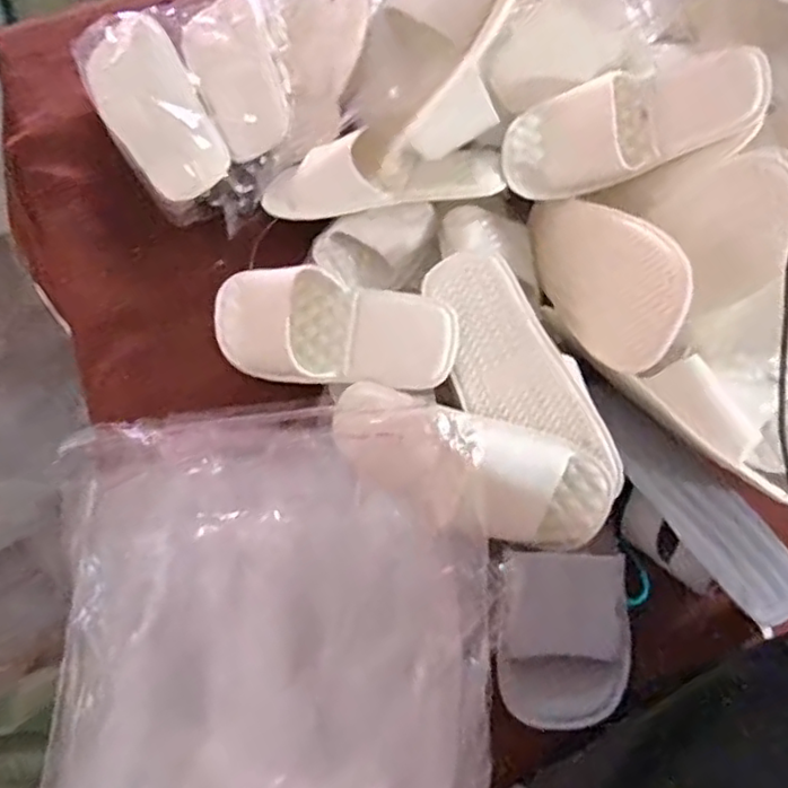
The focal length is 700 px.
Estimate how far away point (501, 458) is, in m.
0.54
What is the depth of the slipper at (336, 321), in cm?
65.5
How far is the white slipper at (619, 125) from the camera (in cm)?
63.7
